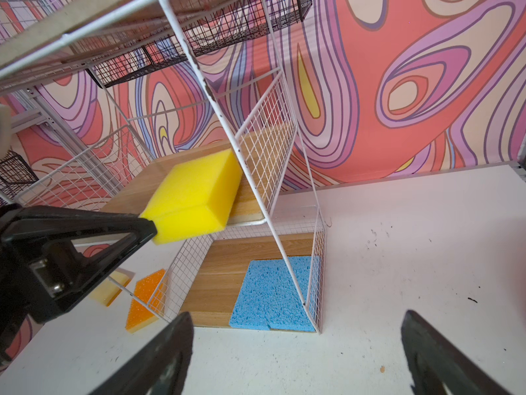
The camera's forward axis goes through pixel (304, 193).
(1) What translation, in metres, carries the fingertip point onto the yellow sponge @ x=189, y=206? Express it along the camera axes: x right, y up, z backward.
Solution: [-0.083, 0.043, -0.085]
